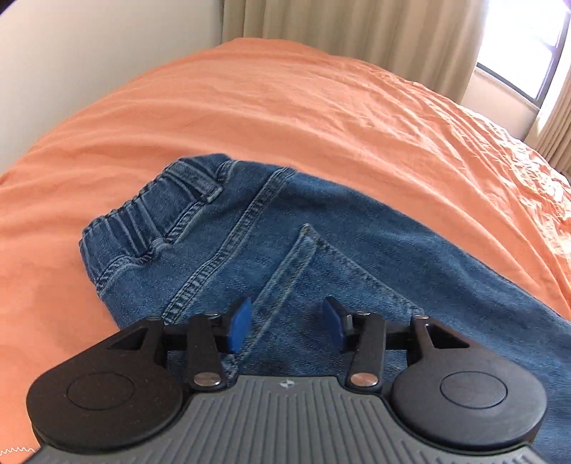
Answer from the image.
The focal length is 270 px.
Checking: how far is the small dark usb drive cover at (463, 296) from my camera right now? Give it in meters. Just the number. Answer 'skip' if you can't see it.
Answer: skip
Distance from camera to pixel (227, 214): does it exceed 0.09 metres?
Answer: Yes
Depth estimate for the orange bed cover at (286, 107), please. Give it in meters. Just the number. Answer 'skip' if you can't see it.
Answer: 0.353
